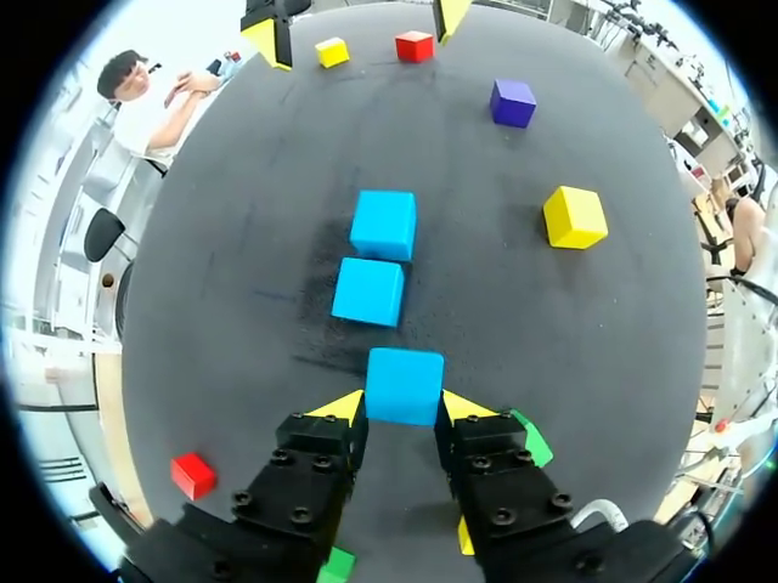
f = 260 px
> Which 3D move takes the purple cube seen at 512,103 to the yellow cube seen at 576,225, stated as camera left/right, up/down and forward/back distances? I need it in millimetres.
15 right, 107 down, 23 back
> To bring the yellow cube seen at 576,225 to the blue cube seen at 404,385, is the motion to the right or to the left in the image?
left
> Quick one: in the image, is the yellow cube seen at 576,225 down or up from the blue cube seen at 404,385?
up
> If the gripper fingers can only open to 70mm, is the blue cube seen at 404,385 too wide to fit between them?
no
